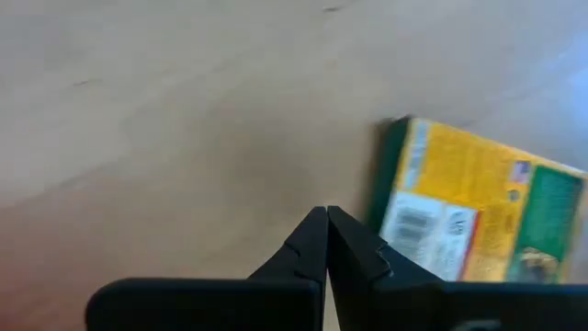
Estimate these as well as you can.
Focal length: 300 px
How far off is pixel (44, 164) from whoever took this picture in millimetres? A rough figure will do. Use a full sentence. From the look of it, pixel (44, 164) is 97 millimeters from the camera.
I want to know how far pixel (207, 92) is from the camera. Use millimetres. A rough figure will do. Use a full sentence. The depth at pixel (207, 92) is 107 millimeters.
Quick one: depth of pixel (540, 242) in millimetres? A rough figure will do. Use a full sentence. The distance from the camera to pixel (540, 242) is 133 millimeters.
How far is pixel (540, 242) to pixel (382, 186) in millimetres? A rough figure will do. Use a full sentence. Between pixel (540, 242) and pixel (382, 186), the distance is 80 millimeters.
